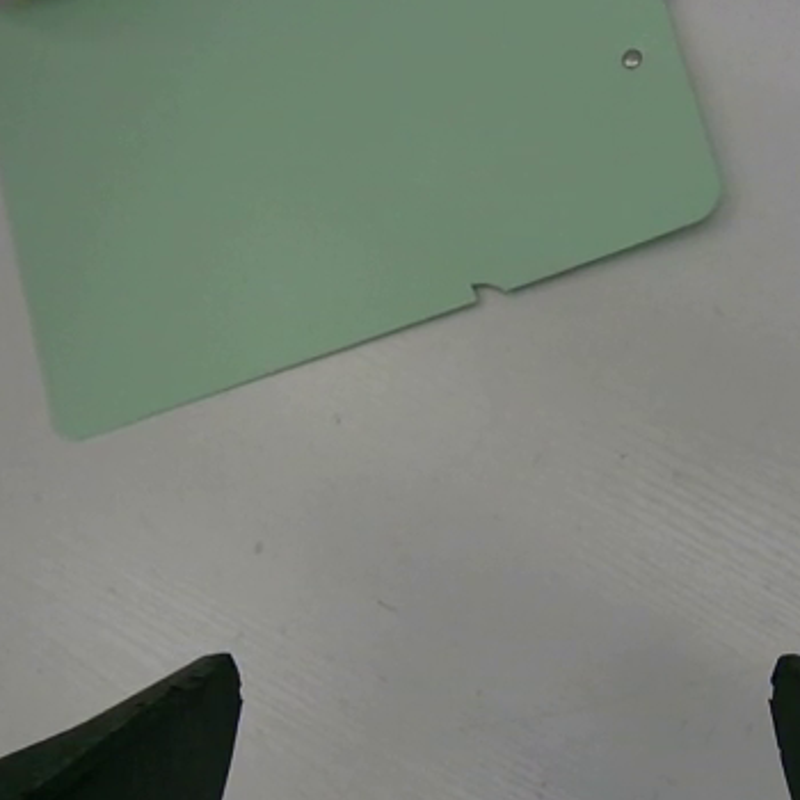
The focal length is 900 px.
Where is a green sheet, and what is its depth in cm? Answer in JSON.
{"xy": [346, 188], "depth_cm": 38.7}
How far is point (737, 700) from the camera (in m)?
0.346
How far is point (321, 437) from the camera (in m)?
0.383
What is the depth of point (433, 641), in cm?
36.8
